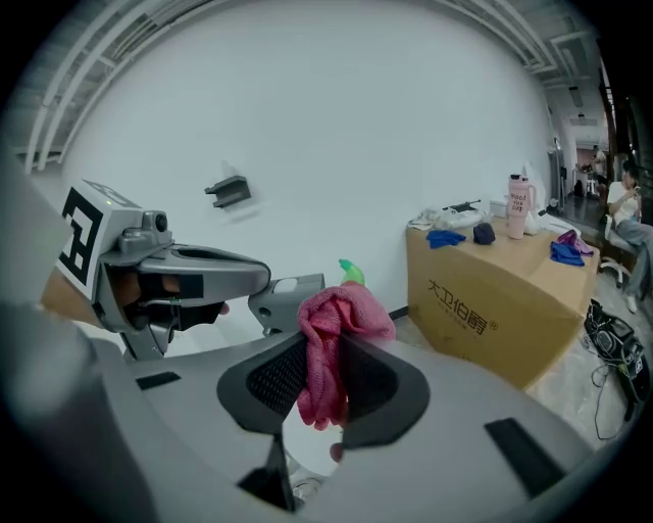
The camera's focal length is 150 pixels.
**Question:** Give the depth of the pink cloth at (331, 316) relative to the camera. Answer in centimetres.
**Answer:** Roughly 9.8 centimetres from the viewpoint.

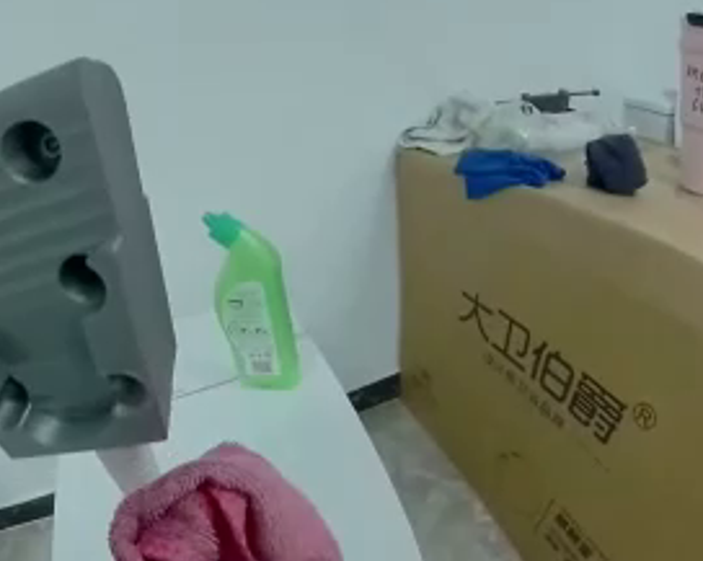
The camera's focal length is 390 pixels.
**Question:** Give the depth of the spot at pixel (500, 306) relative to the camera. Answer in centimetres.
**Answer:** Roughly 66.9 centimetres from the viewpoint.

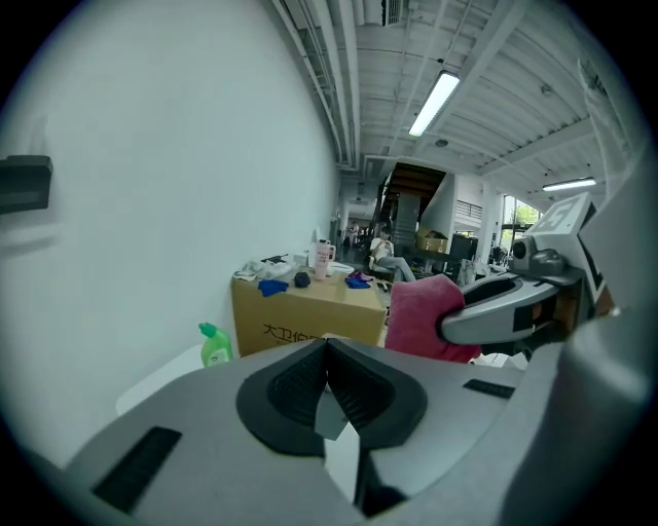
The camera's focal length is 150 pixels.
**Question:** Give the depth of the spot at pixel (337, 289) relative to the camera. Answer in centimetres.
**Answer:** Roughly 84.2 centimetres from the viewpoint.

